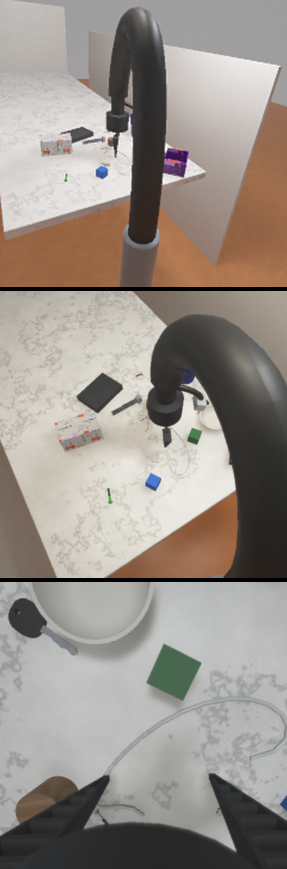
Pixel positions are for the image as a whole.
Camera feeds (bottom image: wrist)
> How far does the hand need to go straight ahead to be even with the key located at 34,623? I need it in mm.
18
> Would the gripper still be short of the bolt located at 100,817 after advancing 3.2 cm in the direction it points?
No.
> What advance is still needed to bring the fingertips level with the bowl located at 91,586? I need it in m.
0.019
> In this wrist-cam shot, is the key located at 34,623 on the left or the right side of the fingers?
left
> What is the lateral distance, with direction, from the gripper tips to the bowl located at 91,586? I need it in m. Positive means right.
-0.053
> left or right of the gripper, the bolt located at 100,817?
left
